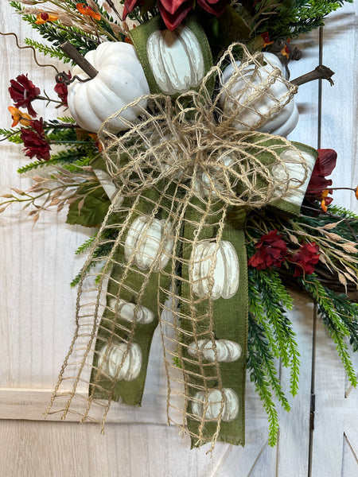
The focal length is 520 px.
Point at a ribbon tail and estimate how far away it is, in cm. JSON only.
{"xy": [213, 324], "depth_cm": 51.5}
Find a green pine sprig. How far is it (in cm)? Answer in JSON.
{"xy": [262, 373], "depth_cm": 55.0}
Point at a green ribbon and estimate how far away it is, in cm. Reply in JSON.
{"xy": [188, 304], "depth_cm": 49.3}
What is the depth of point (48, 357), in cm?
66.0
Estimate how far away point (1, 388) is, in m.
0.672
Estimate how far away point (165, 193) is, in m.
0.534
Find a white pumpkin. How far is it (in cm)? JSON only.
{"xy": [108, 87], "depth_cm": 49.4}
